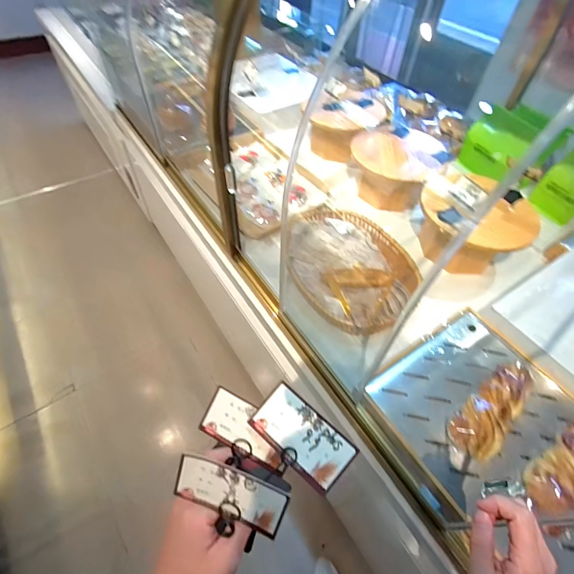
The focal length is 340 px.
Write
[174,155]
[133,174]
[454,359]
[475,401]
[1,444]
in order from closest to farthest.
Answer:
[475,401], [454,359], [174,155], [1,444], [133,174]

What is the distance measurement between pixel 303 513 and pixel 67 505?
793 mm

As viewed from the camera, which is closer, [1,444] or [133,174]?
[1,444]

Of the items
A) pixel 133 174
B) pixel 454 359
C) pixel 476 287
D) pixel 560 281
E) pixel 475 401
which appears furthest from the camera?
pixel 133 174

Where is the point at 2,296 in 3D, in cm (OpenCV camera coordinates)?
(-138.5, 4.7, 164.1)

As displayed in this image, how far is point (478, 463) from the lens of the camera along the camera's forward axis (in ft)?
1.91

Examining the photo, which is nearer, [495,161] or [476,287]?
[476,287]

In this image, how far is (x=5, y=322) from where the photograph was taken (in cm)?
147.4

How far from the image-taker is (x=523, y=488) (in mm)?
572

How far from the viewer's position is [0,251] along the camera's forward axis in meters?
1.75

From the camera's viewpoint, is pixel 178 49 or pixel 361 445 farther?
pixel 178 49

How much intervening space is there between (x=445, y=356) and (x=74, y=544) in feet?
4.22

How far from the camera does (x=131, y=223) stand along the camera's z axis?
1.87 meters

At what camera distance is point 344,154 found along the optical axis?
1.19 metres

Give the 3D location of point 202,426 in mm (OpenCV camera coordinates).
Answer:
(-79, 130, 314)

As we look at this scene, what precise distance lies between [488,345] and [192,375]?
116.0 centimetres

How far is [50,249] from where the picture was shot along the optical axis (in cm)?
176.8

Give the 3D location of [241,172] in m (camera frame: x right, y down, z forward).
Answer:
(-0.155, -0.390, 1.150)

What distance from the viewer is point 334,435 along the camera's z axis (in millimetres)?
291

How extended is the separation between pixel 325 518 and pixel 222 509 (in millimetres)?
1053

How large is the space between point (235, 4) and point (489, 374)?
0.78 meters

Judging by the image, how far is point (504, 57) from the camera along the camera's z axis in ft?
6.37

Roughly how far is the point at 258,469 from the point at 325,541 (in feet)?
3.44
